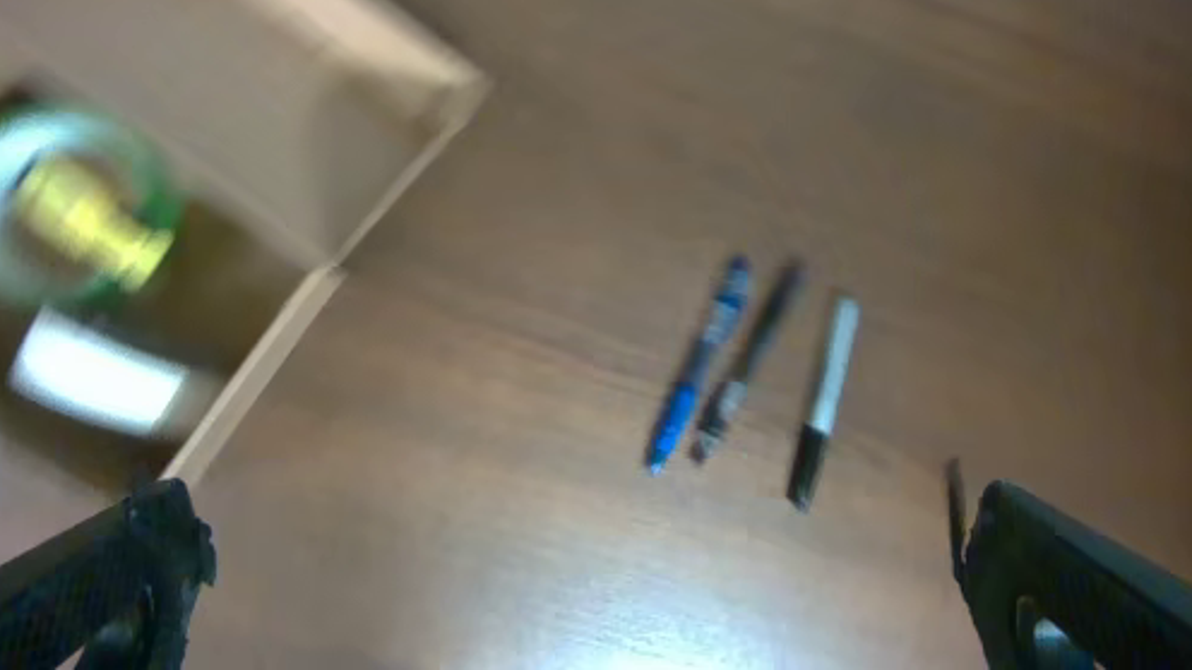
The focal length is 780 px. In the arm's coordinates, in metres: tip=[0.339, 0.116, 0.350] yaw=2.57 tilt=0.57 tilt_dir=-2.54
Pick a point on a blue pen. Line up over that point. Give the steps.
Blue pen: pixel (729, 298)
Where the gripper would land: (435, 354)
Offset right in the picture ≈ 0.181 m
Offset up in the picture ≈ 0.033 m
Picture right, in the arm's axes = (cos(yaw), sin(yaw)) = (cos(2.57), sin(2.57)) = (-0.841, 0.541)
Picture up, in the arm's axes = (-sin(yaw), cos(yaw)) = (-0.541, -0.841)
Move = offset right × picture right + offset up × picture up = 0.181 × (-0.841, 0.541) + 0.033 × (-0.541, -0.841) = (-0.170, 0.070) m
Goal = tip + move = (0.339, 0.116) + (-0.170, 0.070) = (0.169, 0.186) m
Length of the move = √((-0.170)² + 0.070²) = 0.184 m
Lined up to begin with (within 0.02 m)? 0.184 ≥ 0.02, so no
